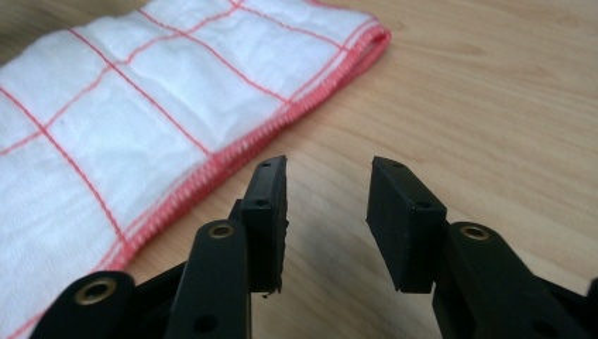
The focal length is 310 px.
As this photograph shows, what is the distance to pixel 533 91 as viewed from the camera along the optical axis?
0.164 meters

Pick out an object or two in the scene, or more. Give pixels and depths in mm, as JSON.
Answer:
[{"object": "cloth", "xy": [140, 106], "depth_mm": 150}]

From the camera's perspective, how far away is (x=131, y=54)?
0.533 ft

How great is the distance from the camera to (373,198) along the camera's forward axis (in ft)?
0.313

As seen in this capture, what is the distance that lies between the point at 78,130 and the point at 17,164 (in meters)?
0.032

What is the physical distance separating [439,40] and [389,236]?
158 millimetres

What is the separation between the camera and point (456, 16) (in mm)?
203

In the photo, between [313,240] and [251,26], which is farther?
[251,26]

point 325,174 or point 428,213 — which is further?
point 325,174

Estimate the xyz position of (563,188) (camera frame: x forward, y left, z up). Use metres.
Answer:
(0.132, -0.115, -0.008)

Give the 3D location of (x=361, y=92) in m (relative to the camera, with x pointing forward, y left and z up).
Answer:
(0.167, -0.035, 0.042)

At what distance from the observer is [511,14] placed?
7.96 inches

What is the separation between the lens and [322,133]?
15.3cm

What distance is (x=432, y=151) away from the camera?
0.476ft

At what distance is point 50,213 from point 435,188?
0.168 metres

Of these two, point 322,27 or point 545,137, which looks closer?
point 545,137

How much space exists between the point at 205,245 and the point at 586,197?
157 millimetres

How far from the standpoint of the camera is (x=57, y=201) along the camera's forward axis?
0.135 metres
